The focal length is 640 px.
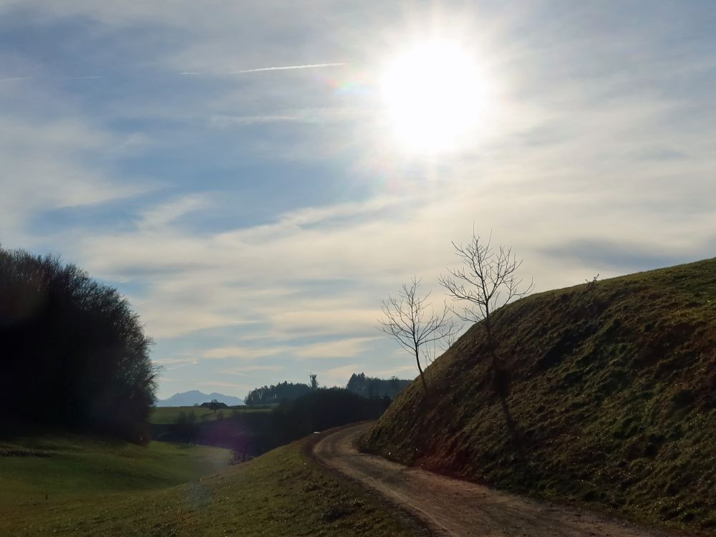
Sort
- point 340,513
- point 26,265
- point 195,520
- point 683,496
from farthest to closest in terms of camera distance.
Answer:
point 26,265, point 195,520, point 340,513, point 683,496

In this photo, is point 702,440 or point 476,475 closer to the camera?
point 702,440

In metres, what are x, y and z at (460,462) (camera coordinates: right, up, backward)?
(4.49, -8.52, -28.20)

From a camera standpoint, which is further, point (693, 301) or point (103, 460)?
point (103, 460)

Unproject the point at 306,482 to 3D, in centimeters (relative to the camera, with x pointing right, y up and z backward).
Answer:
(-228, -954, -2853)

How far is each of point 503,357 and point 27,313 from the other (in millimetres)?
65313

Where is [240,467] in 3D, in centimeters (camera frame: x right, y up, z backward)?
(-813, -1376, -4425)

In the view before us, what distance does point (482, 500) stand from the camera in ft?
71.2

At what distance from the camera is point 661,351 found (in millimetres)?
25766

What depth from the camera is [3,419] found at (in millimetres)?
73938

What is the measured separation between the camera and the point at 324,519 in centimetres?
2131

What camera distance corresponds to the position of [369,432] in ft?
149

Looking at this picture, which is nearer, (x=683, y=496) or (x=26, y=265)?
(x=683, y=496)

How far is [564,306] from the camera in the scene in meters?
36.2

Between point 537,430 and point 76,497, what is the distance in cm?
3249

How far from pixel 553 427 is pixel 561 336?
8.73m

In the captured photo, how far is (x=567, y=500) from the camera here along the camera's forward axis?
20.1m

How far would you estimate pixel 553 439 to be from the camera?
2481cm

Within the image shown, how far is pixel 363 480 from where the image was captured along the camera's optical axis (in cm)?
2730

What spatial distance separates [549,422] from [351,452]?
52.7 ft

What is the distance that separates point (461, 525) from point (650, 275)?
73.8ft

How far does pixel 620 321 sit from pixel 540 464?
9.99 metres

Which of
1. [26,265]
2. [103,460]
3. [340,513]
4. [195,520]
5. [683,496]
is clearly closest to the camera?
[683,496]
